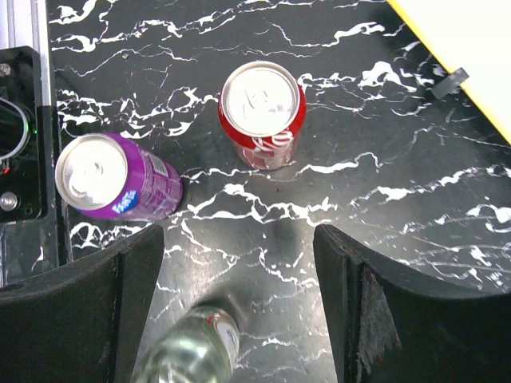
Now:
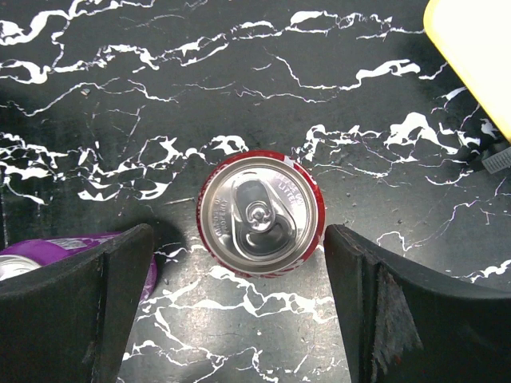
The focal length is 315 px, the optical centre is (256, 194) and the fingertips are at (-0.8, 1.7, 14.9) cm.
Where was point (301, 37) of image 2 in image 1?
[291, 8]
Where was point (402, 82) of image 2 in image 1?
[370, 39]
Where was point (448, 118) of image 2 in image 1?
[407, 64]
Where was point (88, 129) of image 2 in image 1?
[127, 84]
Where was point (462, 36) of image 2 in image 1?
out of view
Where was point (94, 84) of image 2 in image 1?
[132, 50]
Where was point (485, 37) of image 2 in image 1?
out of view
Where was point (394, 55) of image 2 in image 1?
[364, 19]
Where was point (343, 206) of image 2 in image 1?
[328, 134]
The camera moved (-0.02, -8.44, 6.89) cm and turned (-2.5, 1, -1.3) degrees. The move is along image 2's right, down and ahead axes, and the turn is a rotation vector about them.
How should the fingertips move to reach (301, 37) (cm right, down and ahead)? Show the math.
In image 1: (291, 8)
Lens distortion: small
With the camera's turn undone = (291, 8) rotated by (2.5, -1, 1.3) degrees = (291, -10)
Disparity in y = -10 − 37 = -47 px
Pixels from centre = -10 − 194 = -204 px
Depth = (focal length × move down − pixels from centre × move ahead) / disparity = (315 × (-8.44) − (-204) × 6.89) / (-47) = (-2658.6 − (-1405.56)) / (-47) = -1253.04 / (-47) = 26.7 cm
Right of the camera ≈ 3.9 cm
Down from the camera ≈ -13.5 cm
From the fingertips = (right, down, depth) − fingertips = (3.9, -13.5, 26.7) − (-0.8, 1.7, 14.9) = (4.7, -15.2, 11.8) cm
If I closed now, would that point be between the fingertips? no
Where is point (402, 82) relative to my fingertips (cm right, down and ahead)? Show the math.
In image 1: (370, 39)
Lens distortion: small
With the camera's turn undone = (370, 39) rotated by (2.5, -1, 1.3) degrees = (370, 25)
Disparity in y = 25 − 82 = -57 px
Pixels from centre = 25 − 194 = -169 px
Depth = (focal length × move down − pixels from centre × move ahead) / disparity = (315 × (-8.44) − (-169) × 6.89) / (-57) = (-2658.6 − (-1164.41)) / (-57) = -1494.19 / (-57) = 26.2 cm
Right of the camera = (x − centre x) × depth / focal length = (402 − 256) × 26.2 / 315 = 12.1 cm
Down from the camera = (y − centre y) × depth / focal length = (82 − 194) × 26.2 / 315 = -9.3 cm
From the fingertips = (right, down, depth) − fingertips = (12.1, -9.3, 26.2) − (-0.8, 1.7, 14.9) = (12.9, -11.0, 11.3) cm
If I closed now, would that point be between the fingertips? no
